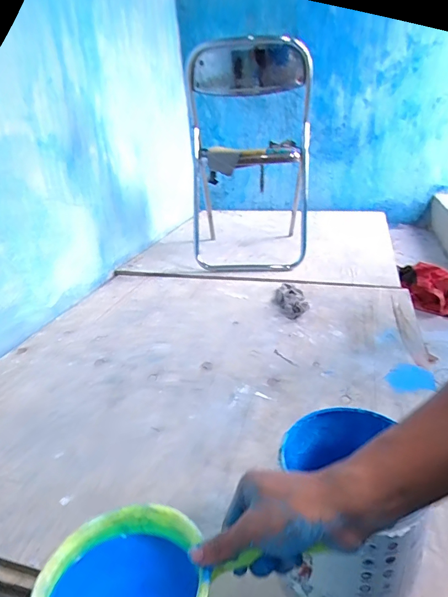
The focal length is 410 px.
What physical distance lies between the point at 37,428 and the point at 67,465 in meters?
0.126

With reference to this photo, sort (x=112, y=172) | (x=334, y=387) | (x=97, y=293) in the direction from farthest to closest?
(x=112, y=172) → (x=97, y=293) → (x=334, y=387)

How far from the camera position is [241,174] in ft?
7.135

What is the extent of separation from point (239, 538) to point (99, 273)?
1244 mm

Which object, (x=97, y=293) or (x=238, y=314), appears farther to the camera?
(x=97, y=293)

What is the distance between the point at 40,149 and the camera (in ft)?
3.715

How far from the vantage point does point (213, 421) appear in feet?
2.644

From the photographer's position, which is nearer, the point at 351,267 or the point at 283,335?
the point at 283,335

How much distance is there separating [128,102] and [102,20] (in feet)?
0.904

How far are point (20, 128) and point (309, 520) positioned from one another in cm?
113.5

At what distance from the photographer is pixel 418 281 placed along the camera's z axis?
4.453ft

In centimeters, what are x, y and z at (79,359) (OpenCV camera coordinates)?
(-36.4, 15.3, 102.3)

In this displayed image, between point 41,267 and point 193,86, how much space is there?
0.758m

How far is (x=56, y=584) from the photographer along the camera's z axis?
1.066ft

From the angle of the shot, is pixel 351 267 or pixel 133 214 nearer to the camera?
pixel 351 267

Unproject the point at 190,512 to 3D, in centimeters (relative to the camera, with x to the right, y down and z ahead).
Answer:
(-5.3, 33.6, 63.7)

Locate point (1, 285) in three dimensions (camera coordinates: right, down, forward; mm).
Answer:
(-575, -34, 1053)

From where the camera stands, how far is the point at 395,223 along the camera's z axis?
2049 millimetres

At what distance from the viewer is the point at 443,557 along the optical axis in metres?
0.545

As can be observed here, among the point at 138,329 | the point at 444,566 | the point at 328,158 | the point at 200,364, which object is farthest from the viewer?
the point at 328,158

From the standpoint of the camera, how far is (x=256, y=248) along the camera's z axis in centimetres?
165.6

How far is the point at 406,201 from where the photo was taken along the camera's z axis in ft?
6.822

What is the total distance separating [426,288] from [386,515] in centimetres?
117.0
